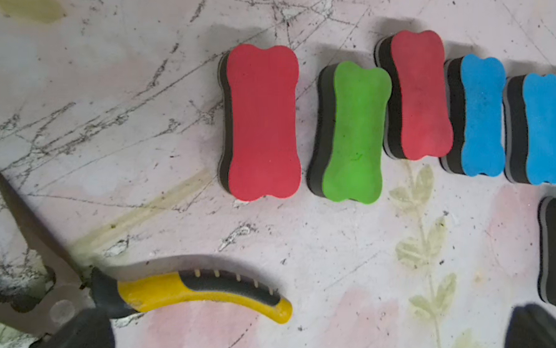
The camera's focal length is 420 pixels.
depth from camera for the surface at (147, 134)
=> 21.1 centimetres
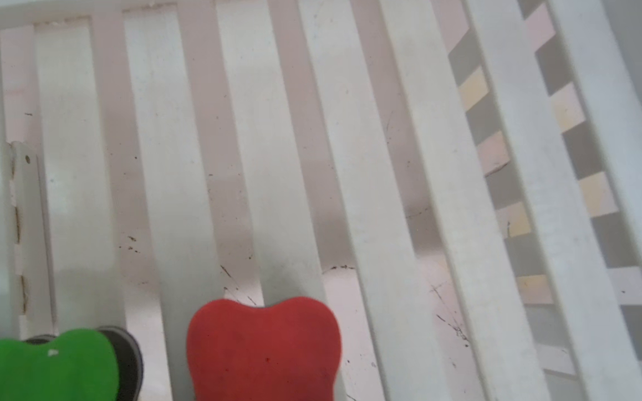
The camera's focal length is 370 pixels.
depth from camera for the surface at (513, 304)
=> 12.7 centimetres
